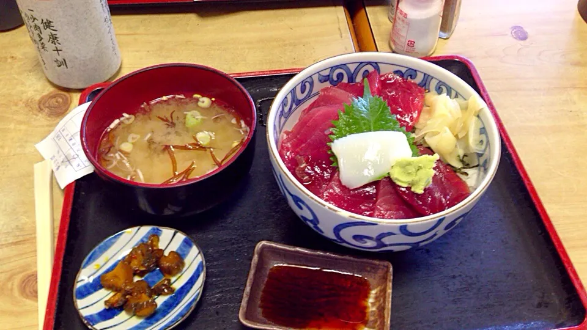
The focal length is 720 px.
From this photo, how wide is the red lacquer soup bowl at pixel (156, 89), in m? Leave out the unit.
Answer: 0.119
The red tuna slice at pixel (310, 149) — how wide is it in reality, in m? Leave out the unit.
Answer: 0.032
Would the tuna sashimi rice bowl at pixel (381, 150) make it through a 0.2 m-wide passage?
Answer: Yep
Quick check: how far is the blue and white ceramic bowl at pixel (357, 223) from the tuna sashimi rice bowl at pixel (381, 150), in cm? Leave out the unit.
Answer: 5.4
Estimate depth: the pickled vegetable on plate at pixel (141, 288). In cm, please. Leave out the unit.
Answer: 45.7
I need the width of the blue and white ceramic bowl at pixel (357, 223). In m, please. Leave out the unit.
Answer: 0.139
